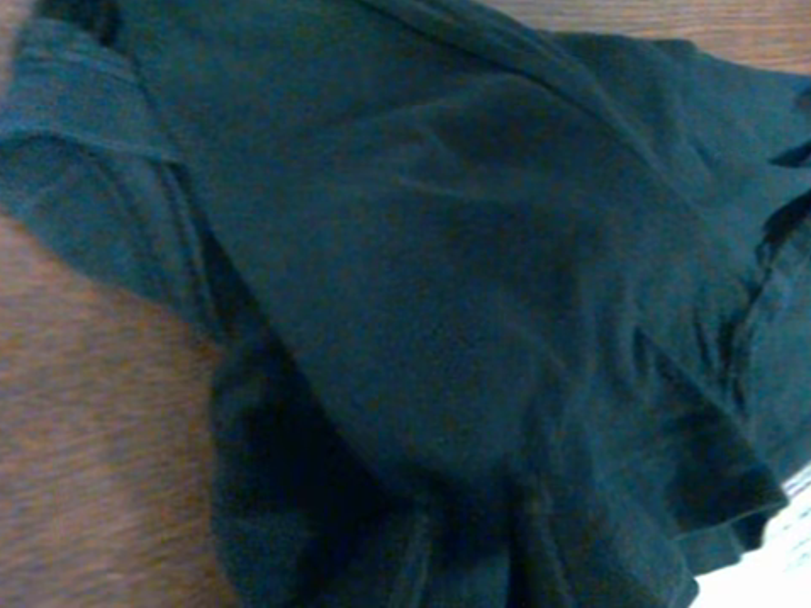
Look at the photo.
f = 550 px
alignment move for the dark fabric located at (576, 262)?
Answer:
2.4 cm to the right / 1.7 cm up
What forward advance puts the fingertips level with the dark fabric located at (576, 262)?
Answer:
6.8 cm
